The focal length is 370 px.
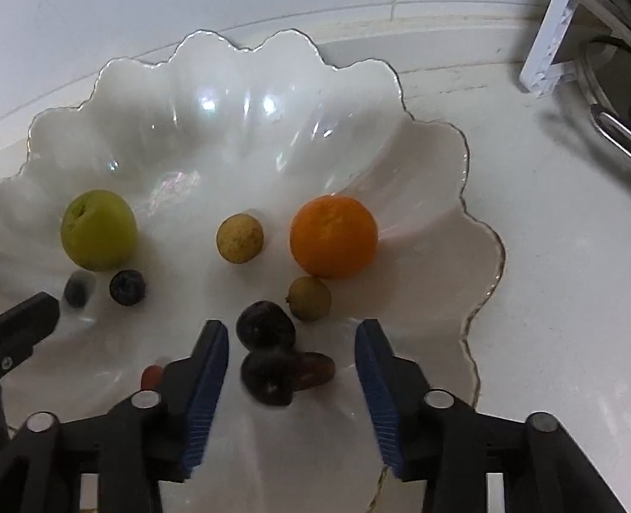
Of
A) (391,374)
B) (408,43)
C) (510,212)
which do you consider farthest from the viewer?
(408,43)

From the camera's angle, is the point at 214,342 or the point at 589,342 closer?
the point at 214,342

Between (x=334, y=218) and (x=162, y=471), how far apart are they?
139 mm

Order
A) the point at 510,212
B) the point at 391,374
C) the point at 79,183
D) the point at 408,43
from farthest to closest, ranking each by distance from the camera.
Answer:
1. the point at 408,43
2. the point at 510,212
3. the point at 79,183
4. the point at 391,374

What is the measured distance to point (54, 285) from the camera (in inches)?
7.52

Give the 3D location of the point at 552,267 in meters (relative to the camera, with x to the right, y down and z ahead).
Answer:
(0.161, 0.011, 0.214)

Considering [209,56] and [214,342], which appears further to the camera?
[209,56]

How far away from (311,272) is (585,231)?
210 millimetres

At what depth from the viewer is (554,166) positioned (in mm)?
247

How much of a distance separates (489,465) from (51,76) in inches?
12.60

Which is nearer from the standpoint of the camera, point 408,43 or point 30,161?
point 30,161

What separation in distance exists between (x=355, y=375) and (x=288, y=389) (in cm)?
3.9

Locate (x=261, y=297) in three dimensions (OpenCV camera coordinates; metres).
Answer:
(-0.030, 0.023, 0.203)

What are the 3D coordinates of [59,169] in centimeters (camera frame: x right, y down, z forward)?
(-17.0, -5.5, 19.8)

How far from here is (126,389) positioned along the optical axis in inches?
7.05

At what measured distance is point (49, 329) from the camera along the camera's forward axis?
0.120 meters

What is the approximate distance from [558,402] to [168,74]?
1.079 ft

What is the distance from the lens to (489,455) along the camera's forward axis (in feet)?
0.231

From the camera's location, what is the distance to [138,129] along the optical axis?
8.73 inches

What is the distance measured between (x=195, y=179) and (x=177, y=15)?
0.117m

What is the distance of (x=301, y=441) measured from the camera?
0.173m

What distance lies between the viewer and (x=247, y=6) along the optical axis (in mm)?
209

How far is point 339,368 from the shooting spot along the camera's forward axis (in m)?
0.180
